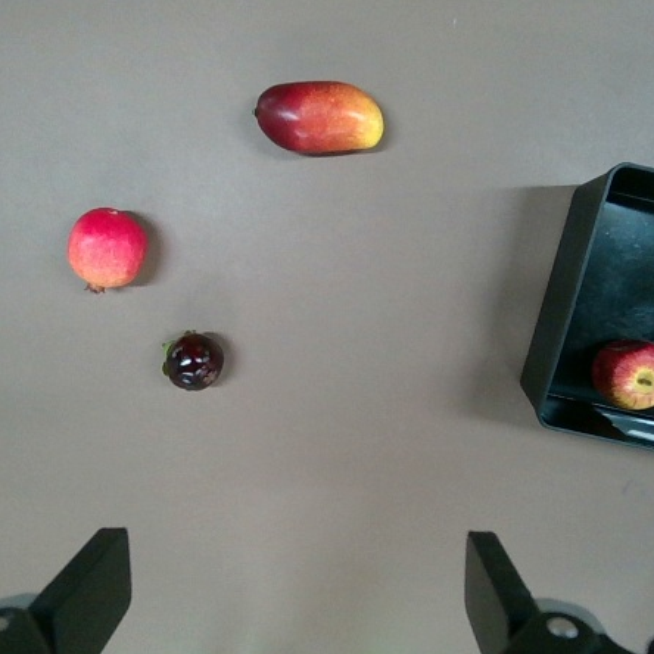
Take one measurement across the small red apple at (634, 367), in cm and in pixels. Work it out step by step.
True size ≈ 6.7 cm
Opposite edges: (634, 340), (634, 408)
Size in the image = 408 - 340 = 68 px
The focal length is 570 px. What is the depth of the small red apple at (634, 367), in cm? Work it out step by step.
Depth = focal length · true size / size in the image = 570 · 6.7 / 68 = 56.2 cm
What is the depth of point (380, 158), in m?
0.583
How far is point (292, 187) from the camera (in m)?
0.594
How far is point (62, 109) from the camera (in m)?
0.587
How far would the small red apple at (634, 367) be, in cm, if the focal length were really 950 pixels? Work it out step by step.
Depth = focal length · true size / size in the image = 950 · 6.7 / 68 = 93.6 cm
